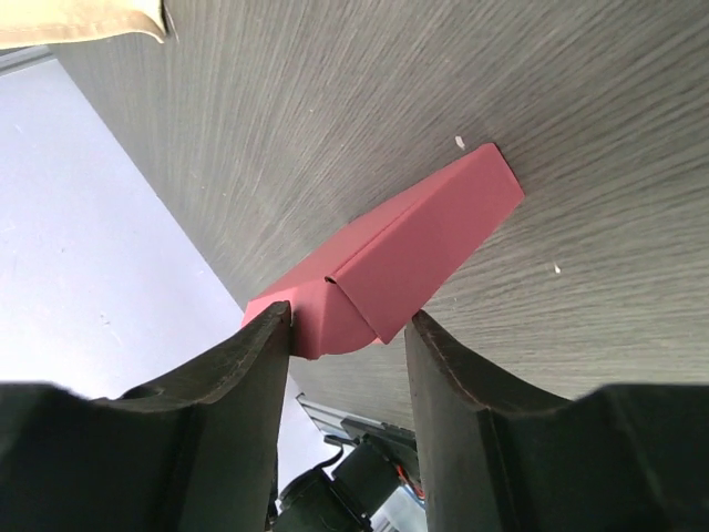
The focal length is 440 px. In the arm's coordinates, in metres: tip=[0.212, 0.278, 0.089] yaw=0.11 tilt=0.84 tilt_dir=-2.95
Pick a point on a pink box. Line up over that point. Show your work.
Pink box: pixel (356, 290)
Going straight down, the gripper lands at: (483, 213)
Offset right in the image ≈ 0.005 m, ignoring height (the point only appears left of the landing spot because of the viewpoint)
Offset up in the image ≈ 0.025 m, ignoring height (the point only appears below the landing spot because of the viewpoint)
Image right, in the arm's axes = (cos(yaw), sin(yaw)) = (cos(0.11), sin(0.11)) = (0.994, 0.110)
Image up, in the arm's axes = (-sin(yaw), cos(yaw)) = (-0.110, 0.994)
Move = offset right · image right + offset up · image up = 0.005 · (0.994, 0.110) + 0.025 · (-0.110, 0.994) = (0.002, 0.025) m
Target = tip + move = (0.212, 0.278) + (0.002, 0.025) = (0.214, 0.303) m
Length of the move = √(0.002² + 0.025²) = 0.025 m
Lined up already (within 0.02 m)? 0.025 ≥ 0.02, so no
